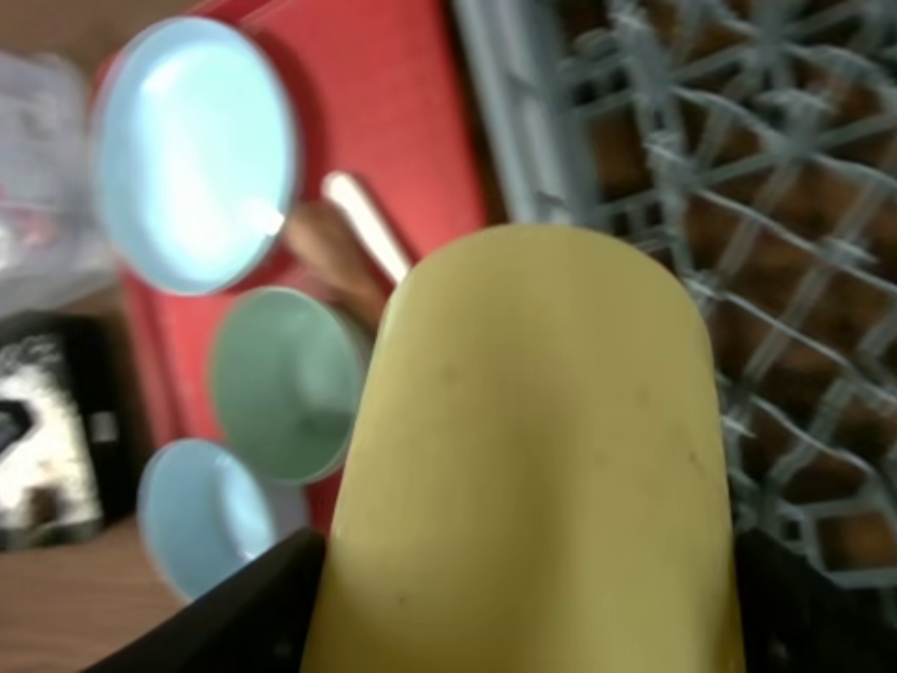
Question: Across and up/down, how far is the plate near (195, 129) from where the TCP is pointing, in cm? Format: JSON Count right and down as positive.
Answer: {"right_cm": -24.0, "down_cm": -2.6}

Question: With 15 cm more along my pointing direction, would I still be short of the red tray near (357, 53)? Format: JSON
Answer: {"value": true}

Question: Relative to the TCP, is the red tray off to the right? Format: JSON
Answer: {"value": false}

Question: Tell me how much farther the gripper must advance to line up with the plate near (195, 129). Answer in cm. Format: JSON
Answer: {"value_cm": 37.8}

